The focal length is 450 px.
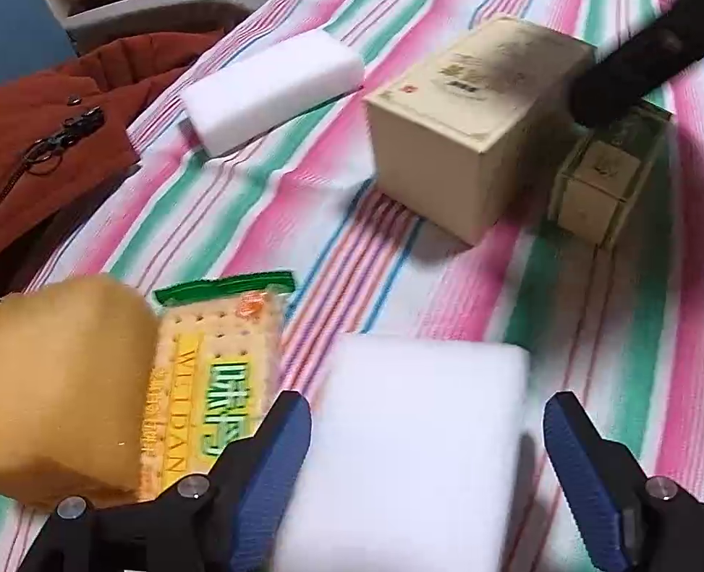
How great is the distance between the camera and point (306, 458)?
0.119 m

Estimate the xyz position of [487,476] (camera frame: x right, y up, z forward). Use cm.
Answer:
(3.4, -5.1, 10.6)

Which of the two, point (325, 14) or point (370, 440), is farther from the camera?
point (325, 14)

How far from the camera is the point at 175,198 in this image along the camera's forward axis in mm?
215

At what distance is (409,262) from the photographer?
16.9cm

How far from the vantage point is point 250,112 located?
21.5 cm

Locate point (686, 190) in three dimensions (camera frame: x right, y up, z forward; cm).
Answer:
(15.2, 4.5, 15.9)

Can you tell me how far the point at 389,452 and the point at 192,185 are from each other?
0.556 feet

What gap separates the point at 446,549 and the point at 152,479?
0.093 m

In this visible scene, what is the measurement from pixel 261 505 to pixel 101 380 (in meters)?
0.076

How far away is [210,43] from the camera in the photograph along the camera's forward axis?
0.362 m

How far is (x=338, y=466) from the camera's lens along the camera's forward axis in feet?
0.380

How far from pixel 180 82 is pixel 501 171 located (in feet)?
0.847

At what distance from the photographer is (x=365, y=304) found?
164 millimetres

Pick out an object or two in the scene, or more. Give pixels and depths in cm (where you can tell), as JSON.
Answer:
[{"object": "rust-red jacket", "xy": [2, 180]}, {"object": "white foam block", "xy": [407, 498], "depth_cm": 10.7}, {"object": "yellow sponge", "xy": [49, 386], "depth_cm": 10.9}, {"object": "cracker packet", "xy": [212, 397], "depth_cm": 13.7}, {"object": "beige box", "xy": [480, 122], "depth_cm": 13.4}, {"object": "green box", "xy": [610, 169], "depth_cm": 14.0}]

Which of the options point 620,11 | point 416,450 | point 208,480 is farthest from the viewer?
point 620,11

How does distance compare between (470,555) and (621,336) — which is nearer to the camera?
(470,555)

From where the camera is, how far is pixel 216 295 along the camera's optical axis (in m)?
0.159
